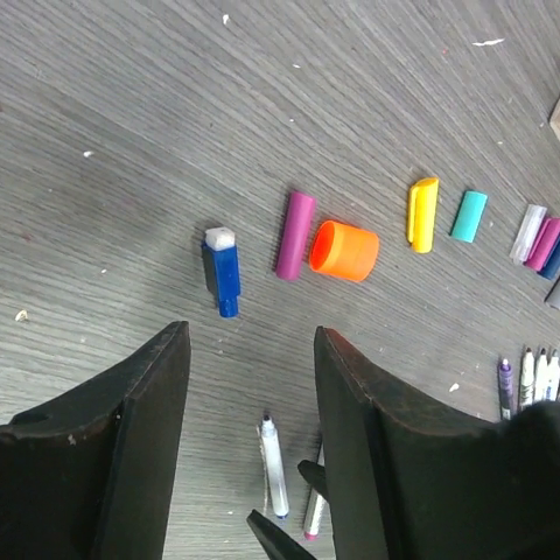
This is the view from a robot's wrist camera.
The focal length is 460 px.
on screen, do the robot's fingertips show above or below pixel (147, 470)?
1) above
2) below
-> 1)
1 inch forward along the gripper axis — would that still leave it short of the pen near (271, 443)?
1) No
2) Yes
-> 1)
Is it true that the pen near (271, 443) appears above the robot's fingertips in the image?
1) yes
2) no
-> 2)
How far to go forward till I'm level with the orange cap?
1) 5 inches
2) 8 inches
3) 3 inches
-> 3)
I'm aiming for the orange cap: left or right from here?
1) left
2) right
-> 2)
